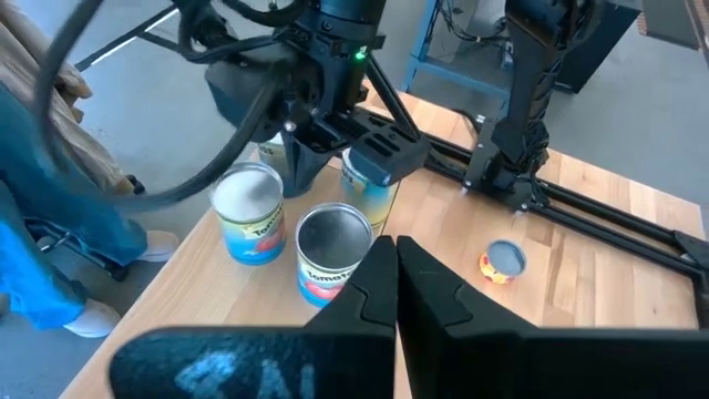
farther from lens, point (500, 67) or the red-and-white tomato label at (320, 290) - point (500, 67)
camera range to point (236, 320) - 35 centimetres
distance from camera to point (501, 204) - 67 centimetres
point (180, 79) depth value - 190 centimetres
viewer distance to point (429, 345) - 7 centimetres
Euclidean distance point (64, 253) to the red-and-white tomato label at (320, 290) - 142 centimetres
